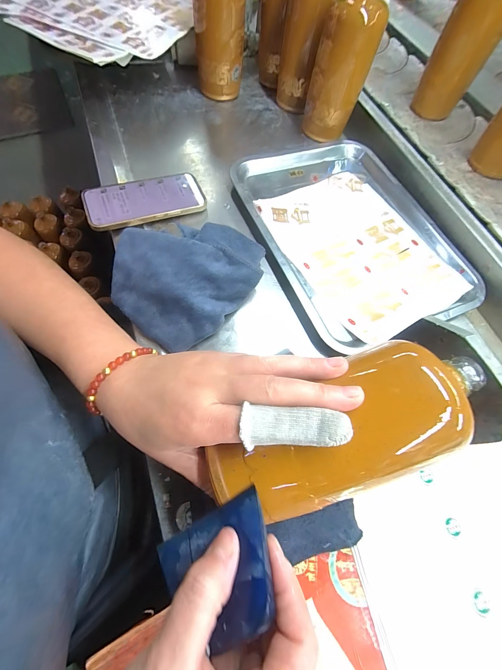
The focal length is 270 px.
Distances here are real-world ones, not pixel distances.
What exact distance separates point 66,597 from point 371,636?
0.229 metres

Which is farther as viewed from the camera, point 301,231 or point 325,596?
point 301,231

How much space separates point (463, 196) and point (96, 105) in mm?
630

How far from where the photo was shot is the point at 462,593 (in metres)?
0.234

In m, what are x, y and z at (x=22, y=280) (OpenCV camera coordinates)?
(-0.199, -0.047, 0.236)

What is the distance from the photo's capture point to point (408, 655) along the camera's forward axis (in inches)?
8.38

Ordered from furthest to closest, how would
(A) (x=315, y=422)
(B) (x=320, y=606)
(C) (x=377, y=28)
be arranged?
(C) (x=377, y=28) > (B) (x=320, y=606) > (A) (x=315, y=422)

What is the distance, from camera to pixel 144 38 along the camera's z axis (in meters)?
0.444

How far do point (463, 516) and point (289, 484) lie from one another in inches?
8.60

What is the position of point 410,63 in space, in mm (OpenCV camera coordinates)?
(357, -610, 608)

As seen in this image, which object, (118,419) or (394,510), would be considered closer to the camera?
(118,419)

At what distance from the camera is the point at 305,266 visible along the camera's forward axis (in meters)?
0.374

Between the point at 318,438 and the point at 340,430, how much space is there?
12mm

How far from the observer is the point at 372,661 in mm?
210

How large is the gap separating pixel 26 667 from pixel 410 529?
28.9cm

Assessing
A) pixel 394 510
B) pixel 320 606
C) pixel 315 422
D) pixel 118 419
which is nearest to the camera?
pixel 315 422

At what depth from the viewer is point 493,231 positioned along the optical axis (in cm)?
39.6

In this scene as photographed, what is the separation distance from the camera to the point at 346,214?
42.4 cm

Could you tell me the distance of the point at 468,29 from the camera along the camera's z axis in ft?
1.382

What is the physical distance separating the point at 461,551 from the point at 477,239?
1.245 ft

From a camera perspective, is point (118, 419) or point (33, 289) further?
point (33, 289)

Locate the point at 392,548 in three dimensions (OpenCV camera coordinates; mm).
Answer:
(129, 195, 247)

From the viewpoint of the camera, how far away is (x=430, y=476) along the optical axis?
271mm
